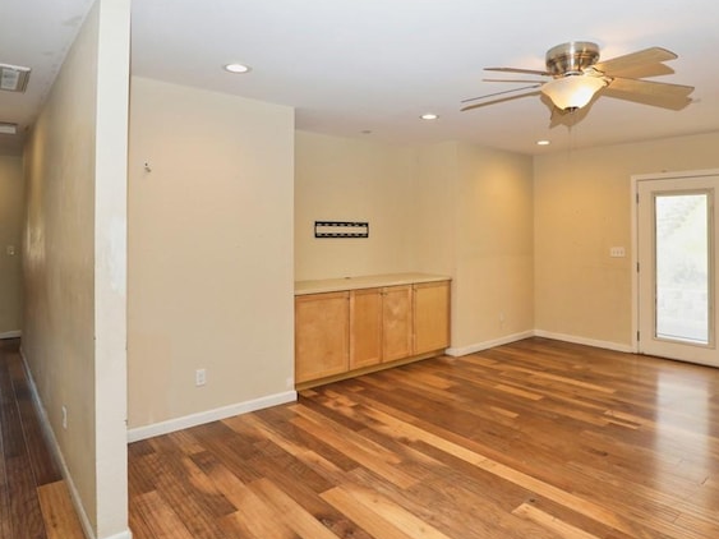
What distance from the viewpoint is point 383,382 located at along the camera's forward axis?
456cm

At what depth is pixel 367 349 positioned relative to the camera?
15.3 ft

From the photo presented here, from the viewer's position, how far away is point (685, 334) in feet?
16.9

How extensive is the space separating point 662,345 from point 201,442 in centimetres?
502

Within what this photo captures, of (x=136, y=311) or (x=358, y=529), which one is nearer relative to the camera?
(x=358, y=529)

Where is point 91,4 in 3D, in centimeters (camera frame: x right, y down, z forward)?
(-124, -122, 218)

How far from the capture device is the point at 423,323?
5181 millimetres

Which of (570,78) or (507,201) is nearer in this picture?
(570,78)

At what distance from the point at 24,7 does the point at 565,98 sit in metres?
2.72

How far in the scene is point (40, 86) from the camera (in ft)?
11.3

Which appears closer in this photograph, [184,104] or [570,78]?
[570,78]

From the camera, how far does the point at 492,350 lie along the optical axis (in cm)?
571

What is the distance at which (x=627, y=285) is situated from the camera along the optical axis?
5561 millimetres

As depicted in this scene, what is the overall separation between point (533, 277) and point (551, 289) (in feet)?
0.94

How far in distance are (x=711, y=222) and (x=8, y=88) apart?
258 inches

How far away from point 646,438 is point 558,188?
377 centimetres

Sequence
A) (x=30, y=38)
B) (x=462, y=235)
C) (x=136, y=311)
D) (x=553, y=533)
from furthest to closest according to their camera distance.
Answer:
(x=462, y=235) > (x=136, y=311) > (x=30, y=38) > (x=553, y=533)

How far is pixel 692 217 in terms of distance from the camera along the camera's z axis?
16.6ft

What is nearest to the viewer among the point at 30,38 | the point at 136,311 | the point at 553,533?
the point at 553,533

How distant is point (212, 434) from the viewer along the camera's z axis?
334cm

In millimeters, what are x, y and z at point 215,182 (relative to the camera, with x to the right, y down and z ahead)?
(-1086, -660, 3546)

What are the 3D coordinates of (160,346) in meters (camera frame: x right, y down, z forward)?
(-1.41, 0.55, 3.34)

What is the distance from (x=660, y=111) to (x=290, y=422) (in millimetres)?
4092
